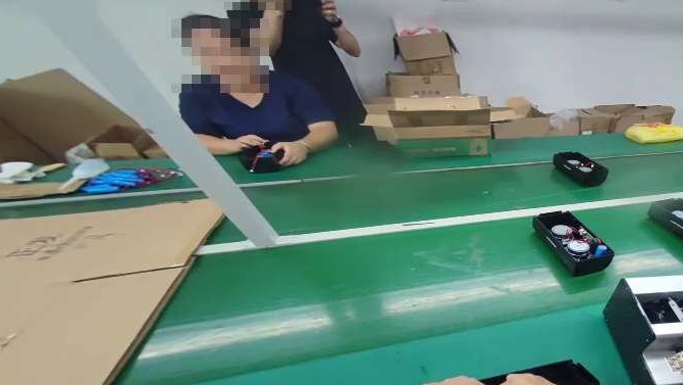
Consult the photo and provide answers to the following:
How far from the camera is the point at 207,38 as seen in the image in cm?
155.7

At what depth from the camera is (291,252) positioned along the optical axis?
0.88 metres

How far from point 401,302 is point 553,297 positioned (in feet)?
0.98

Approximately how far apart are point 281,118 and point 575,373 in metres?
1.60

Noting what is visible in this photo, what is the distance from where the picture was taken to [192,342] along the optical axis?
693mm

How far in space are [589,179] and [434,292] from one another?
70.4 cm

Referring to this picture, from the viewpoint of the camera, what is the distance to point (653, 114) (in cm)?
229.7

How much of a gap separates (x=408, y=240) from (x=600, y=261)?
45.2 centimetres

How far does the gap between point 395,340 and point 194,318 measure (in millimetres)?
390

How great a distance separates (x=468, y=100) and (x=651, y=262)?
1142 millimetres

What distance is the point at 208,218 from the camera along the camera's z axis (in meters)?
1.66

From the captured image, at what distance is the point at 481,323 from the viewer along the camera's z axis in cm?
49.5

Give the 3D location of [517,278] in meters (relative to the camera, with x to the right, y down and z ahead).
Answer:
(0.316, 0.220, 0.576)

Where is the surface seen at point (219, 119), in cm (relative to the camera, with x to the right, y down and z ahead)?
(-38.8, -33.5, 171.0)

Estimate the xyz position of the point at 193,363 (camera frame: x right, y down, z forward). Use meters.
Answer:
(-0.224, 0.363, 0.641)

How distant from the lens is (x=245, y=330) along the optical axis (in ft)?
2.21

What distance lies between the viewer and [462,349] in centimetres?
45.7

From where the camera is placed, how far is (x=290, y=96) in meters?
1.70

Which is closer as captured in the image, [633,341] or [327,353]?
[633,341]
